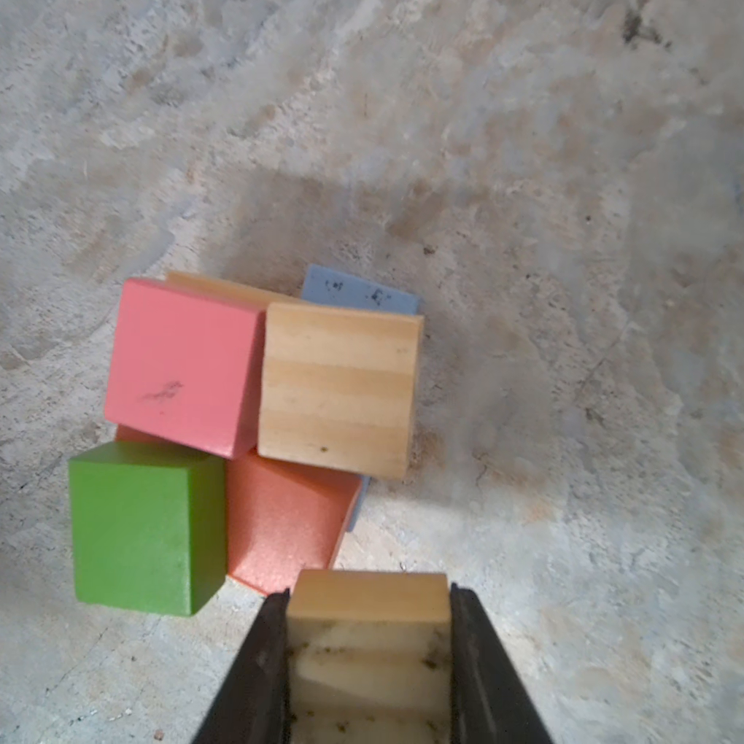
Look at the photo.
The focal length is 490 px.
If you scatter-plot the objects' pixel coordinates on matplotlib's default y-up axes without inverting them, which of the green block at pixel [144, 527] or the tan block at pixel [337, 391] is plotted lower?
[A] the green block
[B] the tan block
[B] the tan block
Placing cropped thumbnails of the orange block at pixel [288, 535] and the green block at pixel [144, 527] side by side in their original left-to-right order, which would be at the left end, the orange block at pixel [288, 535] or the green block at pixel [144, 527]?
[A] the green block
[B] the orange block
[A] the green block
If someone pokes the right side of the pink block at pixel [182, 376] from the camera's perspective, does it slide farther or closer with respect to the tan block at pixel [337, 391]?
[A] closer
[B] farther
[B] farther
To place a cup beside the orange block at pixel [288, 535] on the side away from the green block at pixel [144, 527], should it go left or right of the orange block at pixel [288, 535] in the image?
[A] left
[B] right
[B] right
